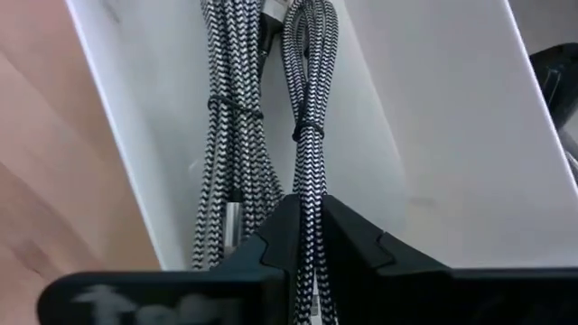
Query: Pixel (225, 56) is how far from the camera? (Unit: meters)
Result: 0.114
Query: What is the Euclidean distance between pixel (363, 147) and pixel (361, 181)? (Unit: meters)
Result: 0.020
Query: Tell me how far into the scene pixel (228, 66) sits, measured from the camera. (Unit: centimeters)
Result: 11.4
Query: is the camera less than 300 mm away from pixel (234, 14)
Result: yes
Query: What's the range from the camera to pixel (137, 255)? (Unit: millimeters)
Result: 142
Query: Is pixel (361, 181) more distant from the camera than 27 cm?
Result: no
